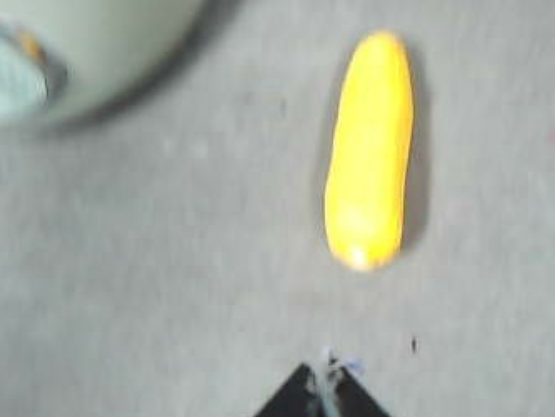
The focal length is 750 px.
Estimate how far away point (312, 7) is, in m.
0.463
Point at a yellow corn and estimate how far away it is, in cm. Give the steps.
Location: (372, 134)
Endpoints: (334, 147), (407, 154)
Span in pixels = √((407 - 334)² + (154 - 147)²) = 73 px
True span ≈ 3.8 cm
Depth = focal length × true span / span in pixels = 750 × 3.8 / 73 = 39.0 cm
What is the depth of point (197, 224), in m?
0.430
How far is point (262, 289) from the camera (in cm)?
40.6
